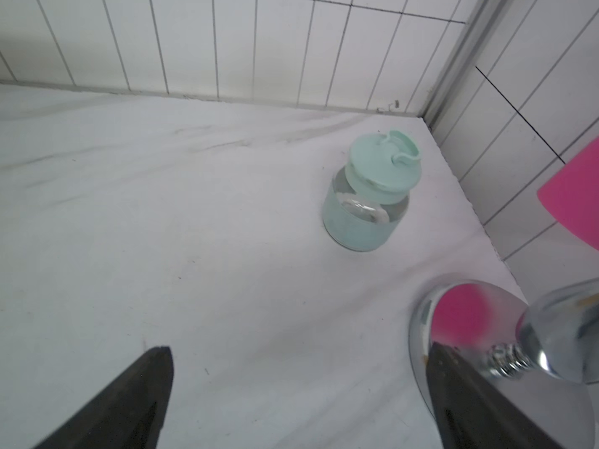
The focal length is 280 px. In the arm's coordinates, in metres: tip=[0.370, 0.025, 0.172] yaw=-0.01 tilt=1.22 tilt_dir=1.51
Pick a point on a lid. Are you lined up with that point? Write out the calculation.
Lid: at (368, 193)
Going straight down, the gripper lands at: (267, 428)
Offset right in the picture: about 0.073 m
Offset up in the picture: about 0.158 m
Picture right, in the arm's axes = (cos(yaw), sin(yaw)) = (cos(-0.01), sin(-0.01)) = (1.000, -0.010)
Picture up, in the arm's axes = (-sin(yaw), cos(yaw)) = (0.010, 1.000)
Move = offset right * picture right + offset up * picture up = 0.073 * (1.000, -0.010) + 0.158 * (0.010, 1.000) = (0.075, 0.157) m
New position = tip + move = (0.370, 0.025) + (0.075, 0.157) = (0.445, 0.182) m
Distance to move = sqrt(0.075^2 + 0.157^2) = 0.174 m
Lined up (within 0.02 m)? 0.174 >= 0.02, so no
